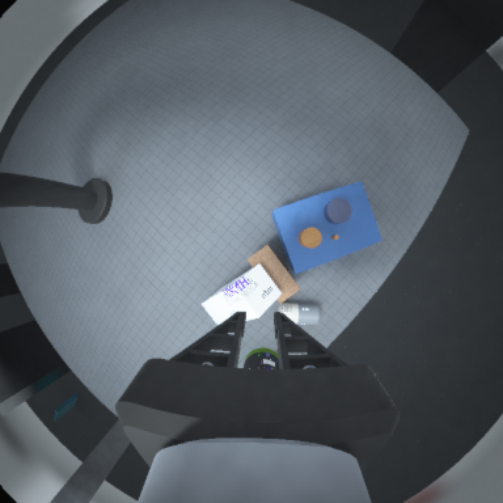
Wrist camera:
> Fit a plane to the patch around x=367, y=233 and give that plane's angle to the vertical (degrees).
approximately 90°
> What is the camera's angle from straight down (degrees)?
approximately 5°
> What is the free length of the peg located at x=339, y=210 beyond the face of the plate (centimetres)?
approximately 2 cm
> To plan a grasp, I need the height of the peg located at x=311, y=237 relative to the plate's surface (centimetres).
approximately 3 cm
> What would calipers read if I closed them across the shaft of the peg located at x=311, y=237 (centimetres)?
approximately 2 cm
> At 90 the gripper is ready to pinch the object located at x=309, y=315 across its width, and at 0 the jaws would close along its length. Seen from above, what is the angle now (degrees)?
approximately 1°
